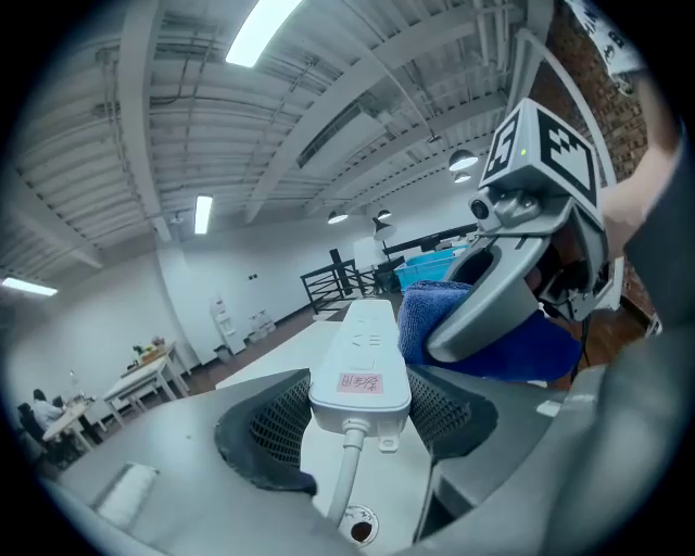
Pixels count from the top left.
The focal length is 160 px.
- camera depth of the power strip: 0.10 meters.
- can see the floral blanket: No.
